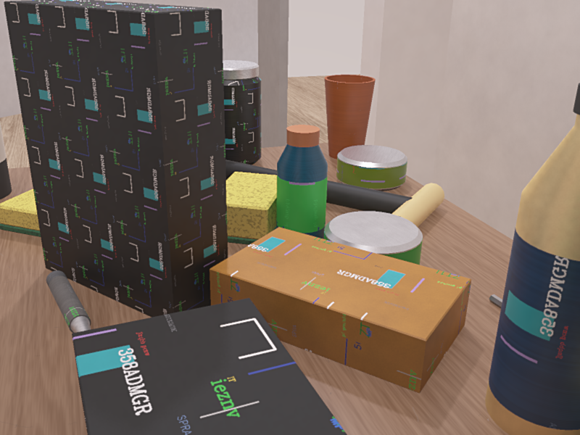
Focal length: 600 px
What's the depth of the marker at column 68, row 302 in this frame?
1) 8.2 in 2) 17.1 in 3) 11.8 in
2
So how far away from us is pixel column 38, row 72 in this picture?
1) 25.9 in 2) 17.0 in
2
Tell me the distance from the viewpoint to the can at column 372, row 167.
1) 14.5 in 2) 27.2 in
2
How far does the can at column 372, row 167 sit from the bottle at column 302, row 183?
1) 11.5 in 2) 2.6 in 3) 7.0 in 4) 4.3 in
3
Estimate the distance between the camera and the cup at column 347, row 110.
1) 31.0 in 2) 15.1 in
1
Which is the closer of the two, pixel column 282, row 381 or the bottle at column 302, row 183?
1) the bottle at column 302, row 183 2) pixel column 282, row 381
2
